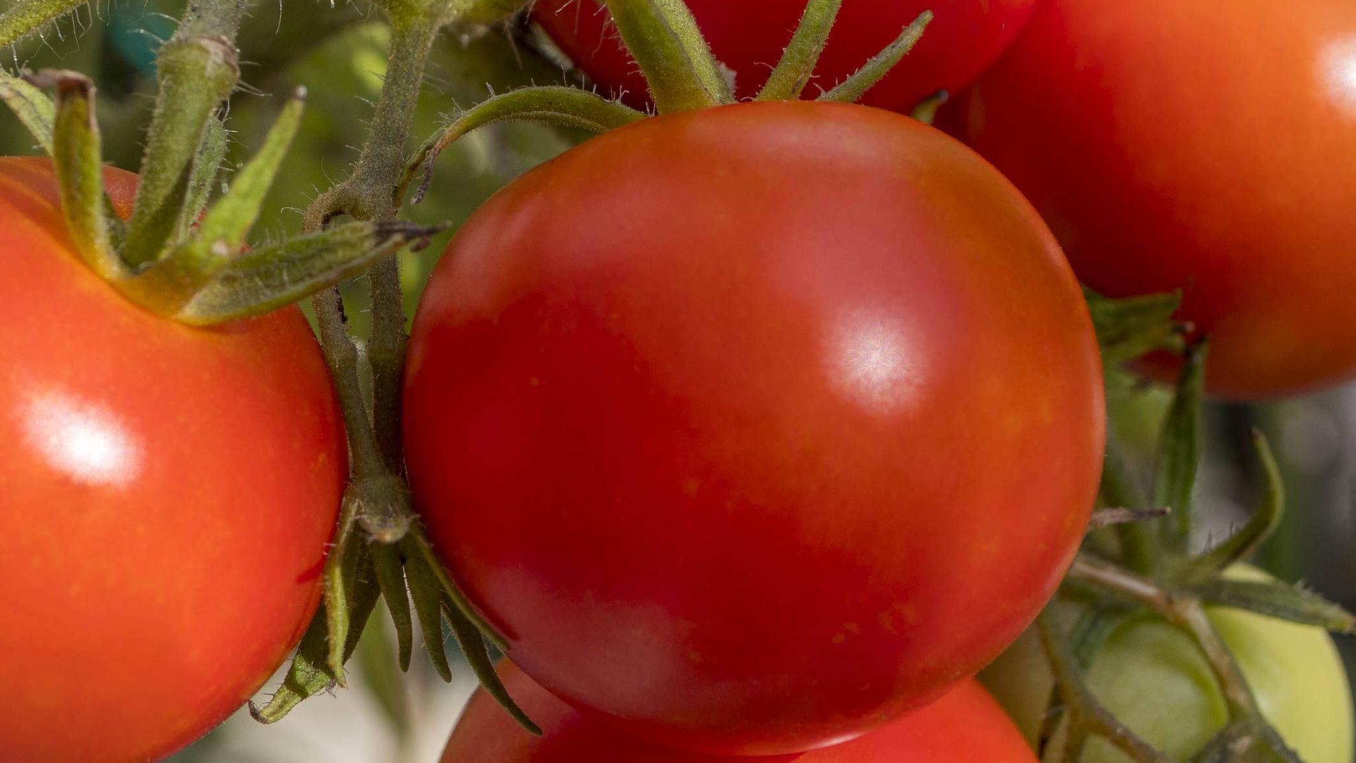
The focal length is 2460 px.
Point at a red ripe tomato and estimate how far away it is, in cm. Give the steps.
Location: (756, 418)
Opposite edges: (406, 443), (1101, 398)
Apparent span = √((1101 - 406)² + (443 - 398)²) = 696 px
Real span ≈ 6.4 cm
Distance from the camera = focal length · real span / apparent span = 2460 · 6.4 / 696 = 22.6 cm
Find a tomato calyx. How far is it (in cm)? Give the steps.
Location: (206, 228)
Opposite edges: (56, 168), (431, 238)
Apparent span = √((431 - 56)² + (238 - 168)²) = 381 px
Real span ≈ 3.4 cm
Distance from the camera = focal length · real span / apparent span = 2460 · 3.4 / 381 = 22.0 cm
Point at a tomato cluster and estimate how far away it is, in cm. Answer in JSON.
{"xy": [673, 308], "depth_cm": 22.3}
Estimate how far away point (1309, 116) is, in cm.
28.8
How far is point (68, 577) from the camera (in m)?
0.219
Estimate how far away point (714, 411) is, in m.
0.221
